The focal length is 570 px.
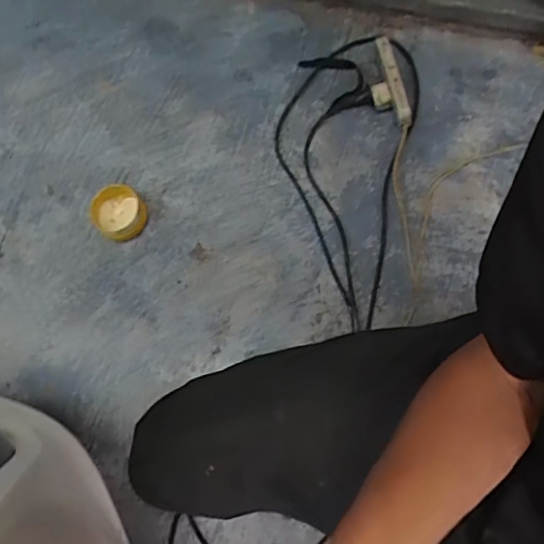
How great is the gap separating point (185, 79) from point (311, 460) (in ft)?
2.445

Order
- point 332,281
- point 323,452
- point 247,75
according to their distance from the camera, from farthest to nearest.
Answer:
1. point 247,75
2. point 332,281
3. point 323,452

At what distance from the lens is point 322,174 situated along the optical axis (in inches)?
37.51

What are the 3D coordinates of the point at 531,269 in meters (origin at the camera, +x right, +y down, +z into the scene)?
(0.141, -0.001, 0.310)

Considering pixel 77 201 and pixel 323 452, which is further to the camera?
pixel 77 201

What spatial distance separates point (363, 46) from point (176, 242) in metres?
0.479

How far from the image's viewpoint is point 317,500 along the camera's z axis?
1.783 ft

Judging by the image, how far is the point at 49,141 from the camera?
100.4cm

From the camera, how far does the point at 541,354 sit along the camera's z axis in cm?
35.1

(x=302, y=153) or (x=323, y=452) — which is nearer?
(x=323, y=452)

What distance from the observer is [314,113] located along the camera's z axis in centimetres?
98.0

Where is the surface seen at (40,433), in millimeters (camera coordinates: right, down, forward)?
(-251, 175, 618)

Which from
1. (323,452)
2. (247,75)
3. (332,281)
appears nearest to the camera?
(323,452)

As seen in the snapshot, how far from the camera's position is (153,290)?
92.9 cm

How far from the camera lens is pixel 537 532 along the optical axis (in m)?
0.524

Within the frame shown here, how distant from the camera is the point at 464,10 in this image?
0.967m

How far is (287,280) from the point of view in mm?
909

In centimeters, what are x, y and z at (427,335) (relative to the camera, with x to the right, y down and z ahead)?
(17.0, 6.9, 62.2)

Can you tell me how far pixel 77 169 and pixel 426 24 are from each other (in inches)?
25.58

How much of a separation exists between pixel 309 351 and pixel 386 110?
0.514 m

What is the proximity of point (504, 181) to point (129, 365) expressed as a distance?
0.674m

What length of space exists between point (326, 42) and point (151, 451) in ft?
2.483
